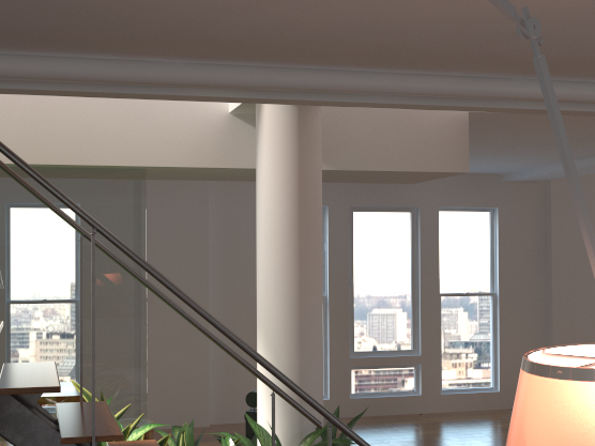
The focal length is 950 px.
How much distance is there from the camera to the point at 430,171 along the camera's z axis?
18.6 feet

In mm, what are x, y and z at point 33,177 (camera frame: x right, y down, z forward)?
(-838, -146, 3011)

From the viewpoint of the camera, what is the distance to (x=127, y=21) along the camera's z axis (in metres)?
2.36

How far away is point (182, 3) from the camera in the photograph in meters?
2.20

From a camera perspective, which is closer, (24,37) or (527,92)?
(24,37)

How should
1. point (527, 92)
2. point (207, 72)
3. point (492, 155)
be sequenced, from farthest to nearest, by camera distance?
point (492, 155), point (527, 92), point (207, 72)

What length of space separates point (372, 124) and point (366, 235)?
5.14 m

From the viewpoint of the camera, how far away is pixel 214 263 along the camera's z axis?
33.1ft

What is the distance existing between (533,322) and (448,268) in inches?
47.1

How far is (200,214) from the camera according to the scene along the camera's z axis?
9.94m

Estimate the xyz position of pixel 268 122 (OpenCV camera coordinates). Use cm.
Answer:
(-14, -49, 461)

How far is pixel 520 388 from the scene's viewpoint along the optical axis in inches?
48.8

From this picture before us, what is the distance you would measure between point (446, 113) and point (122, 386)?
247 cm

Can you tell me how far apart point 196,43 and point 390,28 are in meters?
0.54

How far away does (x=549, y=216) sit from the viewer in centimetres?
1109

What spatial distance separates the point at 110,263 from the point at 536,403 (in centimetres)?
430

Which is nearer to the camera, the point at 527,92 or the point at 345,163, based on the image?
the point at 527,92

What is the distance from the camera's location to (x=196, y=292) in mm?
9901

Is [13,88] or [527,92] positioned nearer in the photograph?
[13,88]

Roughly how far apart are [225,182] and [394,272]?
7.17 ft

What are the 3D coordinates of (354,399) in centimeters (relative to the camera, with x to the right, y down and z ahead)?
(63, 195, 1045)

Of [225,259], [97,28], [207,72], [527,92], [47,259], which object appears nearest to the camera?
[97,28]

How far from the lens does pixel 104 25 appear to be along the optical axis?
2395mm
